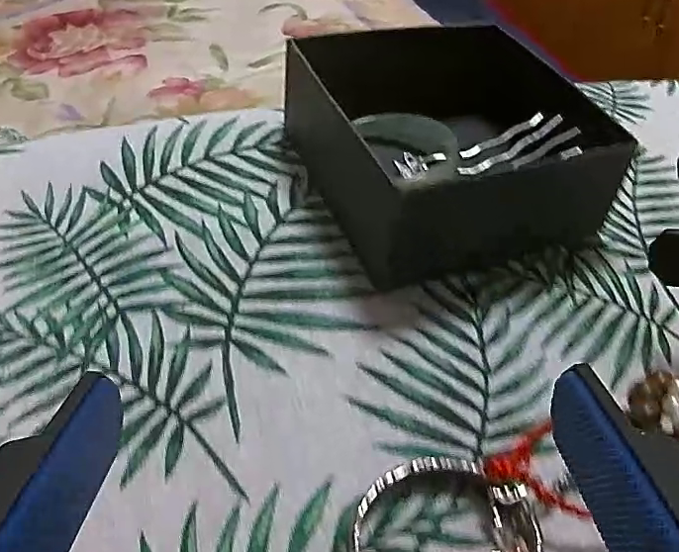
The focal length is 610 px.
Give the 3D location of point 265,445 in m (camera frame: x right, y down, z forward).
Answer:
(-0.025, 0.058, 0.200)

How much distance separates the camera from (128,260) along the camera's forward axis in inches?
9.89

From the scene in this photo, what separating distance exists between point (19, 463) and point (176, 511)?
0.106 meters

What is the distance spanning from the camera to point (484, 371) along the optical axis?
0.229m

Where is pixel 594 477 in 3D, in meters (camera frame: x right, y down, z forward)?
(0.045, 0.037, 0.098)

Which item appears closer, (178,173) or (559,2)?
(178,173)

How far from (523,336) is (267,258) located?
112 mm

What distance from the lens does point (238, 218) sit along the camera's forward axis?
0.901ft

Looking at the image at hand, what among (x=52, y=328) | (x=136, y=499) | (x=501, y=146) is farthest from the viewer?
(x=501, y=146)

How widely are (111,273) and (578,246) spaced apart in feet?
0.711

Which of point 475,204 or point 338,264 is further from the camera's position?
point 338,264

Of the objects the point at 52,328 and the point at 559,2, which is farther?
the point at 559,2

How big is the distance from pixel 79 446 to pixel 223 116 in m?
0.256

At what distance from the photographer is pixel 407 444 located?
0.672 feet

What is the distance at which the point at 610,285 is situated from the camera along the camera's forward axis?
0.265m

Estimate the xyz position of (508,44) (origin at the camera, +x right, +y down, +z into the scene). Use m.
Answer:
(0.095, -0.128, 0.314)

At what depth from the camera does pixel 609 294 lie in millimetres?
261

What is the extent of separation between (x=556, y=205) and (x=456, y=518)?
0.457 feet

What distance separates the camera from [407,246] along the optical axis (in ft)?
0.764

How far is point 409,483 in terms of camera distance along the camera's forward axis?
19.5 cm

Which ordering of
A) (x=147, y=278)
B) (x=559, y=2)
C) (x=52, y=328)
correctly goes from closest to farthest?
(x=52, y=328) < (x=147, y=278) < (x=559, y=2)

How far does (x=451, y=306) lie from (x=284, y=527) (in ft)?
0.380

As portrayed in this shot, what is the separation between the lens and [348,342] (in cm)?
23.4
